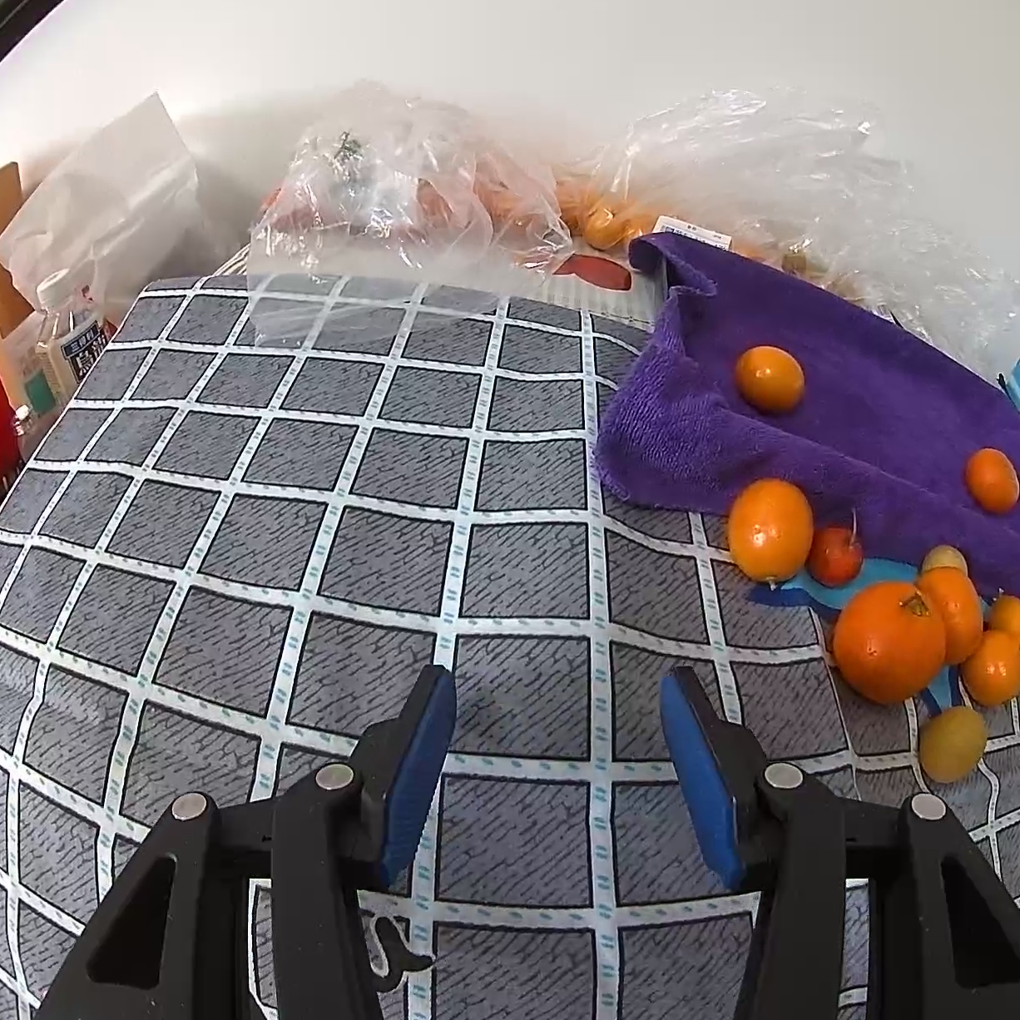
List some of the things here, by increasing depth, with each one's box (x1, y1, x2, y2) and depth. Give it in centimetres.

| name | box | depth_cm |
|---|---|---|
| yellow-green fruit | [918, 706, 988, 784] | 12.5 |
| orange fruit | [832, 582, 946, 705] | 13.3 |
| orange fruit | [917, 567, 983, 664] | 14.6 |
| blue plate | [750, 558, 962, 715] | 15.7 |
| orange fruit | [727, 478, 813, 582] | 15.7 |
| orange fruit | [735, 345, 805, 413] | 21.1 |
| clear plastic bag | [248, 82, 572, 344] | 23.2 |
| orange fruit | [619, 205, 659, 244] | 32.3 |
| orange fruit | [582, 202, 627, 250] | 32.5 |

